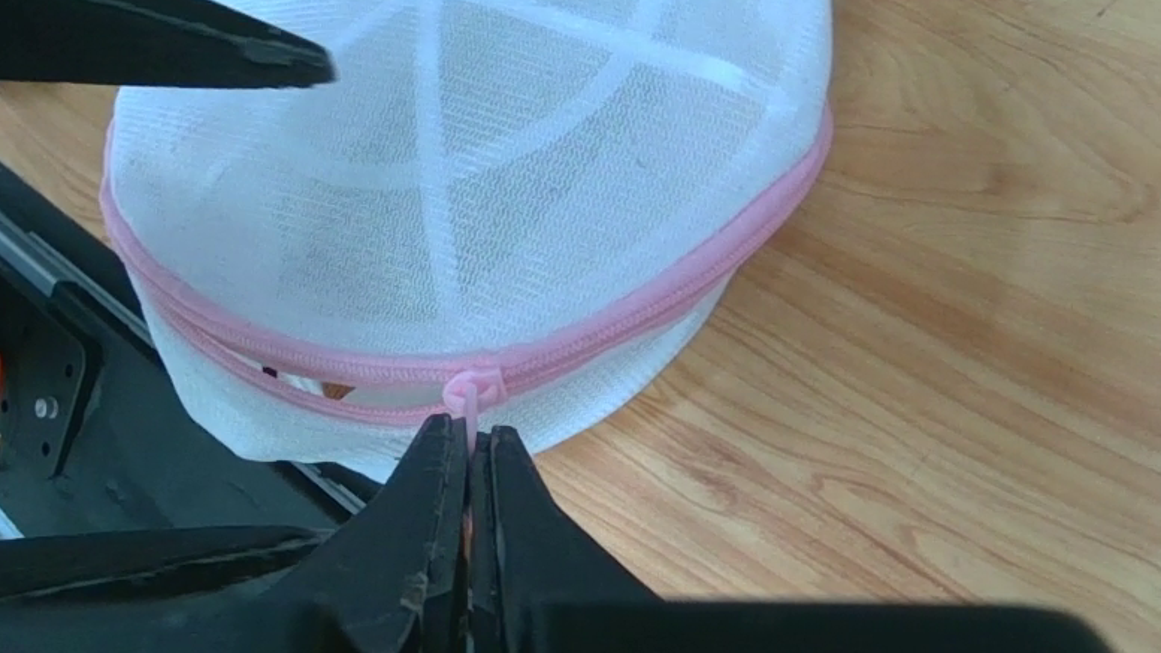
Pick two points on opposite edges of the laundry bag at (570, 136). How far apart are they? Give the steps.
Actual size: about 14.1 cm
Endpoints: (107, 141), (829, 134)
Apparent size = sqrt((829 - 107)^2 + (141 - 134)^2) = 722 px
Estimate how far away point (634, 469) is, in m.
0.281
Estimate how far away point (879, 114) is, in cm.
24.2
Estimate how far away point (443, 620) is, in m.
0.080
